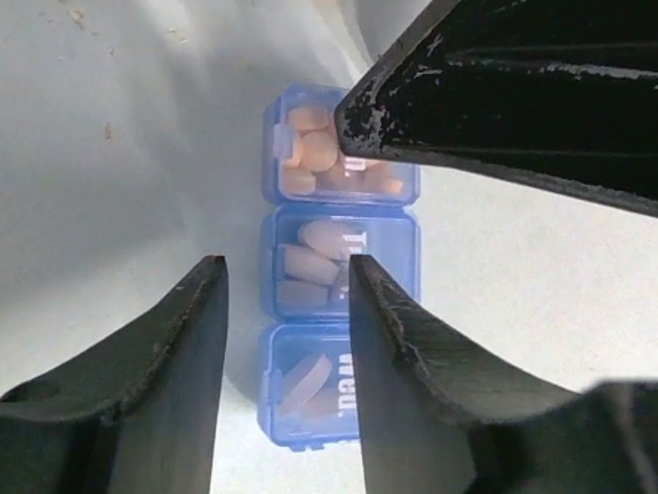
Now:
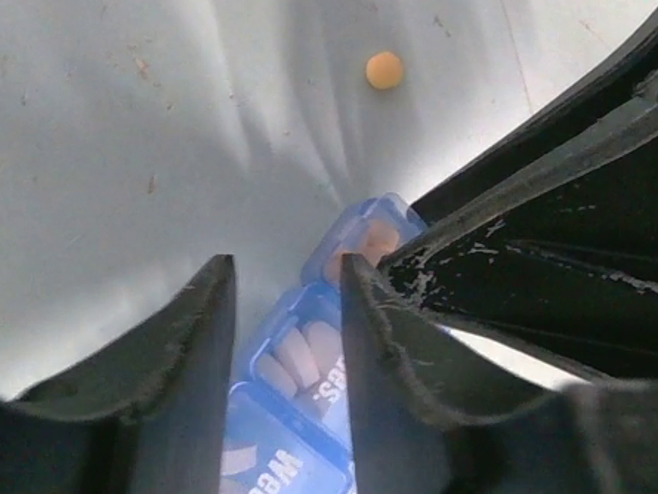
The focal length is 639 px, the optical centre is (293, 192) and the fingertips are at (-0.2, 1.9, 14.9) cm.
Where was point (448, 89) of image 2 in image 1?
out of view
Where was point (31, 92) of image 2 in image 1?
out of view
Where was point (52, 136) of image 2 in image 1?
[1, 100]
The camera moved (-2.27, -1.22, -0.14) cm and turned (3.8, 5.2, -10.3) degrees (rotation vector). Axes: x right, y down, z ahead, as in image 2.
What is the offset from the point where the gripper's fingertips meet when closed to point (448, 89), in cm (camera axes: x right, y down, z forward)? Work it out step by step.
Match in image 1: out of view, so can't triangulate
Estimated depth ≈ 20.2 cm
Right of the camera = (x - centre x) · depth / focal length = (448 - 293) · 20.2 / 639 = 4.9 cm
Down from the camera = (y - centre y) · depth / focal length = (89 - 192) · 20.2 / 639 = -3.3 cm
Offset = (right, down, depth) - fingertips = (4.9, -3.3, 20.2) - (-0.2, 1.9, 14.9) = (5.1, -5.2, 5.3) cm
Between the fingers? no
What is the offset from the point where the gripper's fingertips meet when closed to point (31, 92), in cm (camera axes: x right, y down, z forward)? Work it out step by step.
Match in image 1: out of view, so can't triangulate
Estimated depth ≈ 14.4 cm
Right of the camera = (x - centre x) · depth / focal length = (31 - 293) · 14.4 / 639 = -5.9 cm
Down from the camera = (y - centre y) · depth / focal length = (92 - 192) · 14.4 / 639 = -2.3 cm
Offset = (right, down, depth) - fingertips = (-5.9, -2.3, 14.4) - (-0.2, 1.9, 14.9) = (-5.7, -4.2, -0.5) cm
Between the fingers? no
